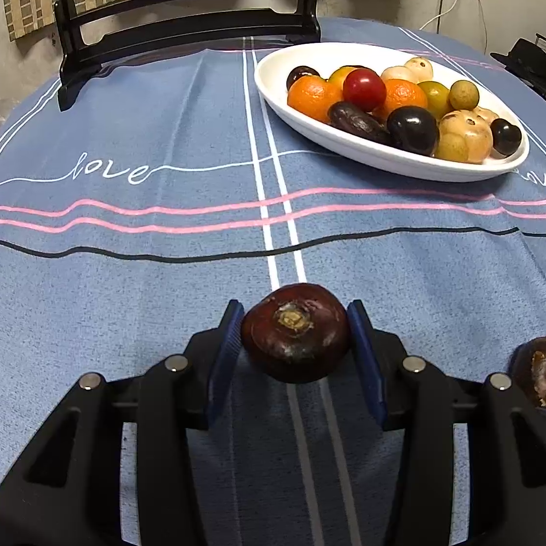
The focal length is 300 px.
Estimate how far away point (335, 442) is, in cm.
9.2
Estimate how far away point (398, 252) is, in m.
0.15
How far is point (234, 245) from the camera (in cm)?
15.0
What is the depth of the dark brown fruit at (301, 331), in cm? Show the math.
Real size ≈ 4.1 cm
Edges: (253, 364), (342, 305)
Size in the image = √((342 − 253)² + (364 − 305)²) = 107 px
Distance from the camera = focal length × real size / size in the image = 300 × 4.1 / 107 = 11.5 cm
